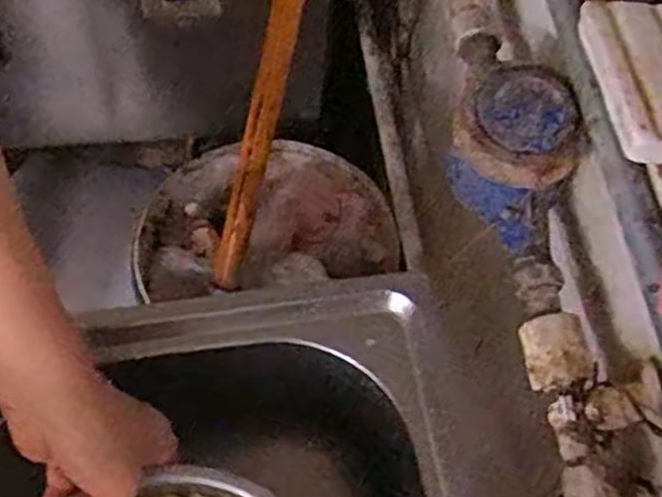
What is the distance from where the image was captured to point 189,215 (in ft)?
3.145

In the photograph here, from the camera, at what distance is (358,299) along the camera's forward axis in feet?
1.826

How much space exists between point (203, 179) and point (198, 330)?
44.5cm

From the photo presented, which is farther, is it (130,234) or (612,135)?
(130,234)

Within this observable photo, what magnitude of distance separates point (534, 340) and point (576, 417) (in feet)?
0.167

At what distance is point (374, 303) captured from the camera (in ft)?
1.822

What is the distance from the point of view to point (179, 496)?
519mm

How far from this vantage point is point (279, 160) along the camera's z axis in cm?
100.3

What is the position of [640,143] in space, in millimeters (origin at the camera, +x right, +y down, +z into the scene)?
(165, -56, 422)

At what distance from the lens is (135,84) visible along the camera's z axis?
0.934 meters

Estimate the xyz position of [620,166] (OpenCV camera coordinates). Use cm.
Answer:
(16.1, -4.6, 44.2)

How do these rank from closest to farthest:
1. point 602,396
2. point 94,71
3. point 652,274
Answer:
point 652,274, point 602,396, point 94,71

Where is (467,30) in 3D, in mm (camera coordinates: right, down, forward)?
(101, -161, 587)

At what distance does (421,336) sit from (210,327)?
5.64 inches

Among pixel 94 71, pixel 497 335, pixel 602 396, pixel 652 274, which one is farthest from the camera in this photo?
pixel 94 71

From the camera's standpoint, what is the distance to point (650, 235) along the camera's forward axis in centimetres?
42.1

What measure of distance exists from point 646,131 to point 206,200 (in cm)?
62.2

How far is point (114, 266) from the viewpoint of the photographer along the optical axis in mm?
959

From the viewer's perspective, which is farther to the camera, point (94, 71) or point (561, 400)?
point (94, 71)

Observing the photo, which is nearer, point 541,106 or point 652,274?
point 652,274

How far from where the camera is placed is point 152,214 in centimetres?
96.7

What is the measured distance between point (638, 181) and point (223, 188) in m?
0.592

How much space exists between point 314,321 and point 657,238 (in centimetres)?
23.5
